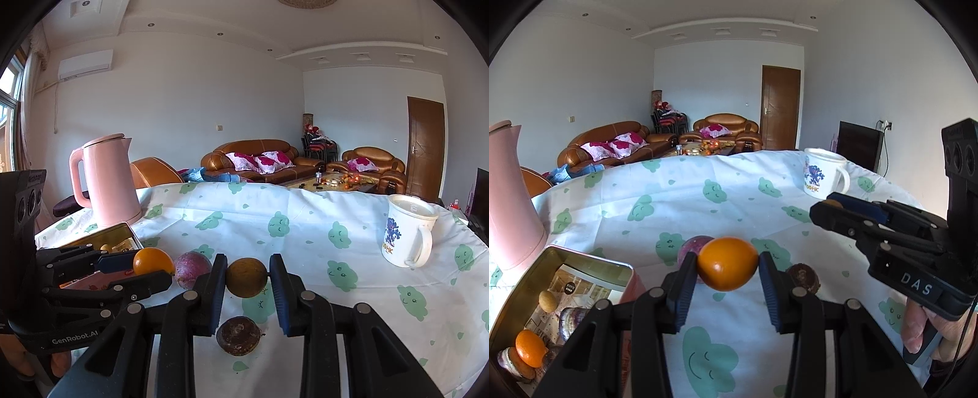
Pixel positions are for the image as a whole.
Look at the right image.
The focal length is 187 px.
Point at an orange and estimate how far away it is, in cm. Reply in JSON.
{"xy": [727, 263], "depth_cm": 10.4}
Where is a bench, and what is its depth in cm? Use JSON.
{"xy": [733, 196], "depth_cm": 37.4}
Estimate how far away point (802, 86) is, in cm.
334.3
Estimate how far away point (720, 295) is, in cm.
17.7
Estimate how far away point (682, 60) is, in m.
3.245
